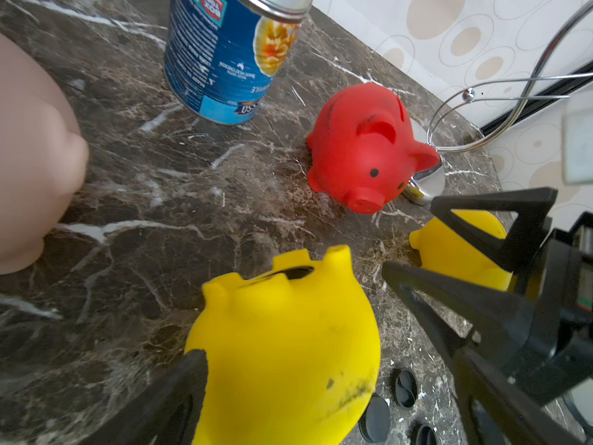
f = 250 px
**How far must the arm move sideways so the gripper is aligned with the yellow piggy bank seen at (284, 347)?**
Probably 2.1 centimeters left.

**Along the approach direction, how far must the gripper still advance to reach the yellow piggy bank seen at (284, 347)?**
1.6 centimeters ahead.

